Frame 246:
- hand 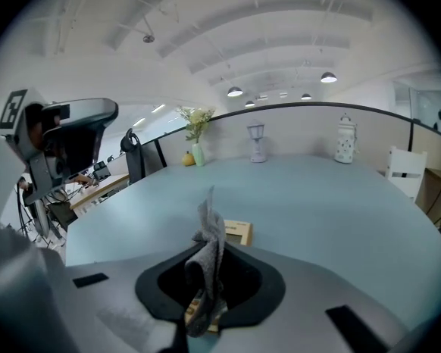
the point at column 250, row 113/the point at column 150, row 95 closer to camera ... The point at column 250, row 113.
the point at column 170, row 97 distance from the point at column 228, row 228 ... 4.09 m.
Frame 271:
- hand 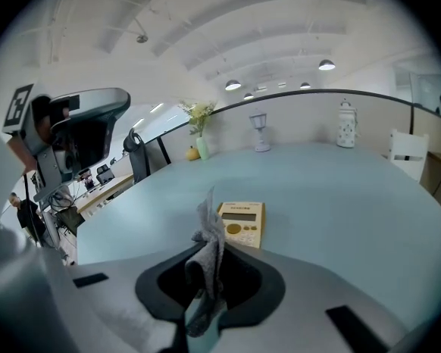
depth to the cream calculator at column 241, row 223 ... 0.15 m.
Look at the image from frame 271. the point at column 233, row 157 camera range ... 0.53 m.
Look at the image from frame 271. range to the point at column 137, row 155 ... 0.85 m.
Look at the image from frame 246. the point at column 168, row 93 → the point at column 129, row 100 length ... 1.28 m.
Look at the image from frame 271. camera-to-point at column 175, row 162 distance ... 0.87 m.
